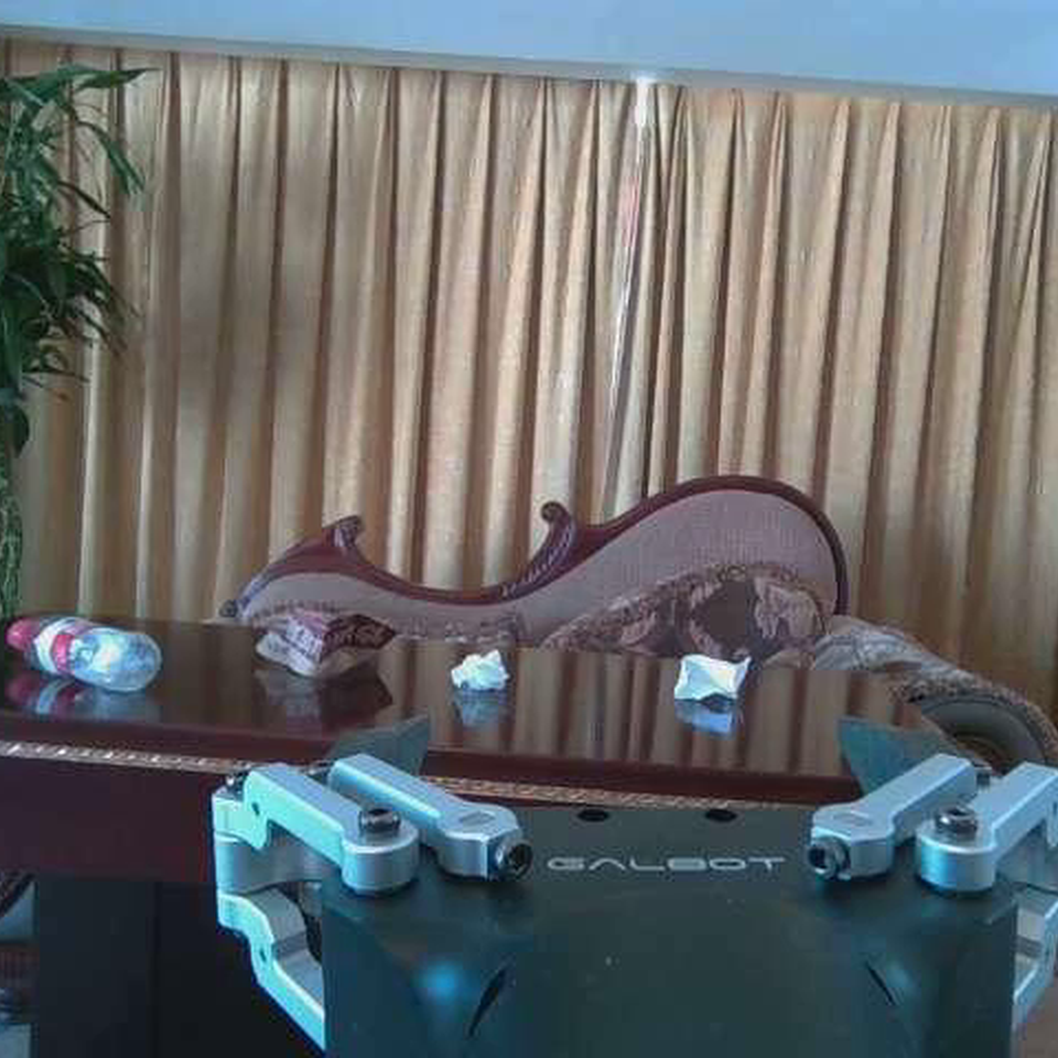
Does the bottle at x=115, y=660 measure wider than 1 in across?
yep
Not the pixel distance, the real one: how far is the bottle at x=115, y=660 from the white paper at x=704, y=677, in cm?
61.8 cm
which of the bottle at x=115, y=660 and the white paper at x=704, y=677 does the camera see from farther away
the white paper
